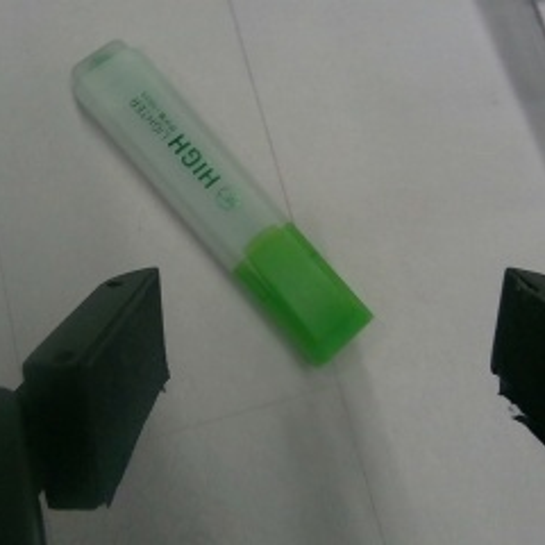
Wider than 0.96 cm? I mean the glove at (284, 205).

I can't spot any glove.

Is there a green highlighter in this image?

Yep

